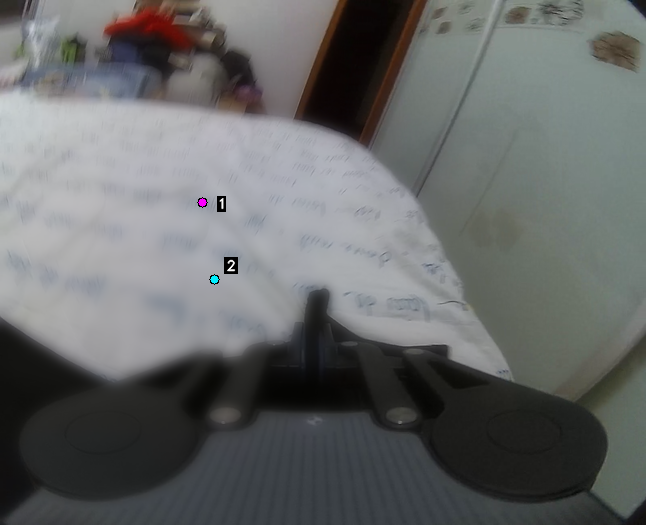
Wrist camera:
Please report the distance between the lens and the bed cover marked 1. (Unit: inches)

Roughly 11.1 inches.

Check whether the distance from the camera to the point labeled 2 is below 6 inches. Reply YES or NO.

NO

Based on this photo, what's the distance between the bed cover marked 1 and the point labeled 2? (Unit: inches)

Around 4.3 inches.

